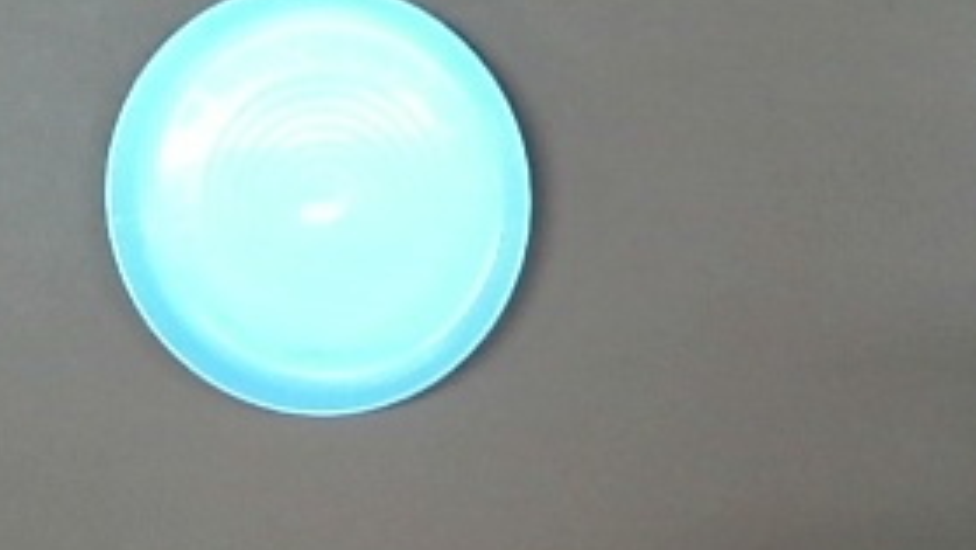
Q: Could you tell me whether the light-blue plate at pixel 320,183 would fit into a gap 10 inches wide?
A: Yes
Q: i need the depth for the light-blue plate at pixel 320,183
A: 23.2 inches.
